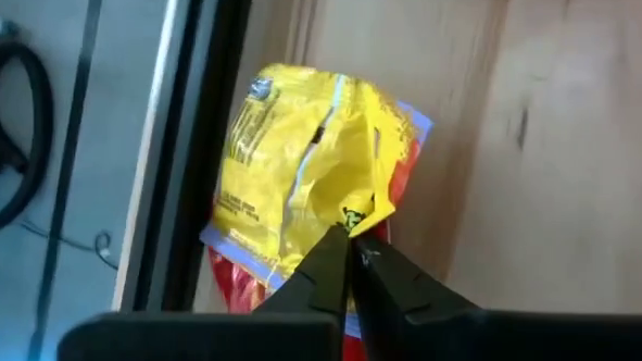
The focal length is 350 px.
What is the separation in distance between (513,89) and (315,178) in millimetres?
70

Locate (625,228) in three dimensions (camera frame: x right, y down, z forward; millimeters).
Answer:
(89, 14, 102)

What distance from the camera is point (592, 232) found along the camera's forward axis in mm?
105

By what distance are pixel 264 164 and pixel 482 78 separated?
7.7 cm

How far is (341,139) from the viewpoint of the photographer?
103 mm

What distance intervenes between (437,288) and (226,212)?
0.263ft

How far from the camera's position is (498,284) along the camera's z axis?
0.112m

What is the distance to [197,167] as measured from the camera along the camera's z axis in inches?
5.48

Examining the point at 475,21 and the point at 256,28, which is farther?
the point at 256,28

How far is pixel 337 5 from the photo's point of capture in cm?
13.4

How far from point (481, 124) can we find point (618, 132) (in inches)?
1.47

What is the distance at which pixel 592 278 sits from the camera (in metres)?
0.104

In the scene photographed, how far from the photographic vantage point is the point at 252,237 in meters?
0.118

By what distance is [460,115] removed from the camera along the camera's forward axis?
118 mm

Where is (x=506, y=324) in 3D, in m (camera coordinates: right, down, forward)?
(0.019, 0.015, 0.035)

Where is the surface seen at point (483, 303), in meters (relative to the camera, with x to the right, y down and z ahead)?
(0.053, 0.040, 0.114)

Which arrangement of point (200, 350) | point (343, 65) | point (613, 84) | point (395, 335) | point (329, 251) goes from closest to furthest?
point (200, 350)
point (395, 335)
point (329, 251)
point (613, 84)
point (343, 65)

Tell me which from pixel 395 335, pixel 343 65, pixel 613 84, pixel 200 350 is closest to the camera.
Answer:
pixel 200 350

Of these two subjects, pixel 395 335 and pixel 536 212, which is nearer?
pixel 395 335

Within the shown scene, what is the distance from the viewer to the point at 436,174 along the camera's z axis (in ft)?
0.394

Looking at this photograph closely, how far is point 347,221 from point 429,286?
3.8cm

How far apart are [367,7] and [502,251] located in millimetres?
98

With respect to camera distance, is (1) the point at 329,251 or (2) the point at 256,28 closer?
(1) the point at 329,251
